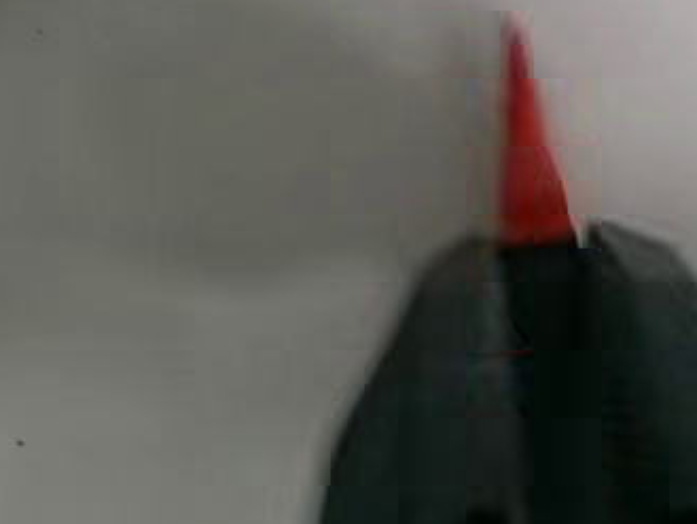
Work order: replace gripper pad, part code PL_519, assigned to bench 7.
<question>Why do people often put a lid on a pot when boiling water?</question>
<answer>A lid traps heat so the water boils sooner.</answer>
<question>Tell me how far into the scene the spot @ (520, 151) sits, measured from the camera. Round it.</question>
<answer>11 cm.</answer>
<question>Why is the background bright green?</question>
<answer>It isn't green; it's greyish.</answer>
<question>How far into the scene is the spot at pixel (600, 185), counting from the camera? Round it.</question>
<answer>11 cm.</answer>
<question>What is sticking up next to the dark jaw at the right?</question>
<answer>A red pointed tip</answer>
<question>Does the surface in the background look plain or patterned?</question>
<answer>Plain</answer>
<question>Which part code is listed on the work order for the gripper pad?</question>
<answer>The part code listed is PL_519.</answer>
